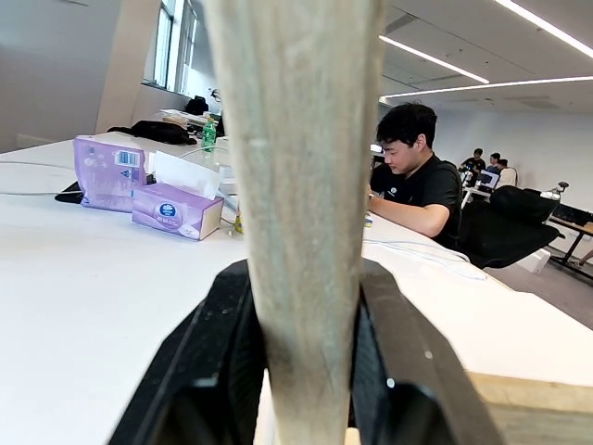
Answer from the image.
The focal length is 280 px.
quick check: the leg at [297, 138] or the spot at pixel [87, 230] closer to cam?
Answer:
leg at [297, 138]
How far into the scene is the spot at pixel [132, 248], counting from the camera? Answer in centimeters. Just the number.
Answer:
39.8
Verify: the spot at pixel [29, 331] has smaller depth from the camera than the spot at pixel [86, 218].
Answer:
Yes.
